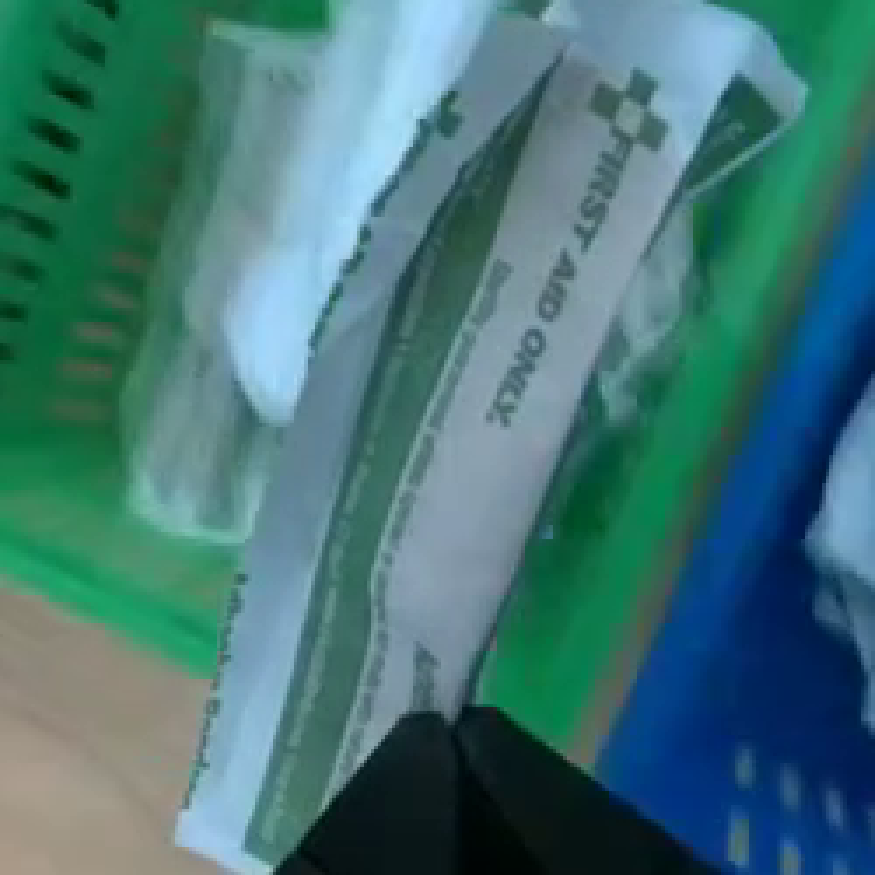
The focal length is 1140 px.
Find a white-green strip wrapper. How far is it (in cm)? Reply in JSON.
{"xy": [456, 348], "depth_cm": 10.8}
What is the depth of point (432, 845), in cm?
7.5
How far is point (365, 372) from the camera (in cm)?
11.1
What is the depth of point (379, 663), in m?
0.11
